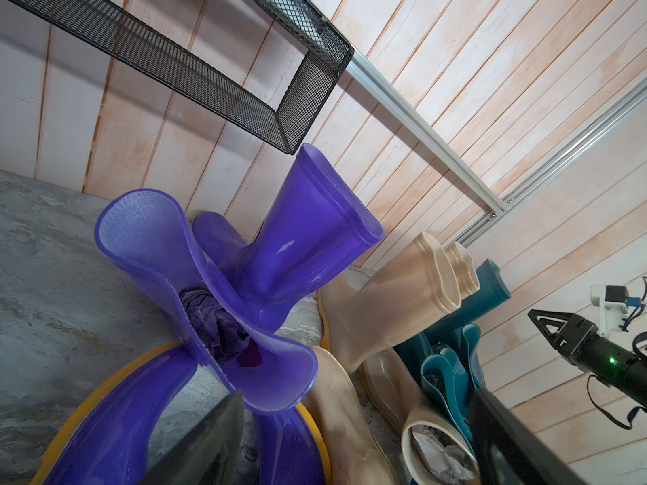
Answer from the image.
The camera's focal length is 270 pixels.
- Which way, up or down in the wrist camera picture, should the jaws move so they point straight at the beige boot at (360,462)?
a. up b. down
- b
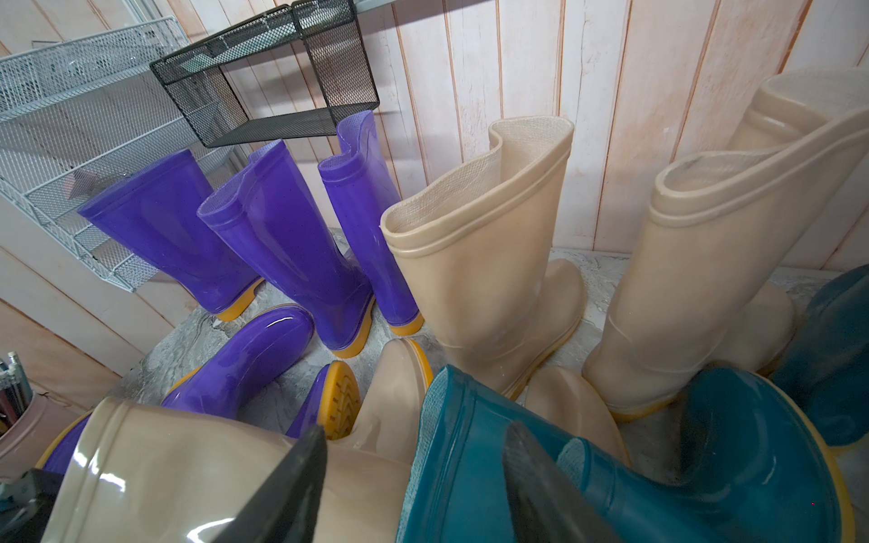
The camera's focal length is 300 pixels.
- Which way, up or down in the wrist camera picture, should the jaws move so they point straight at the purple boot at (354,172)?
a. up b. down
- a
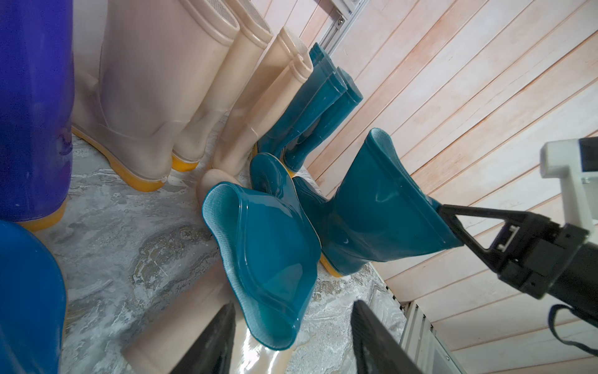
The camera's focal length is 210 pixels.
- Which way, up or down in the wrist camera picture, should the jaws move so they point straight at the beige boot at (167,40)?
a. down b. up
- b
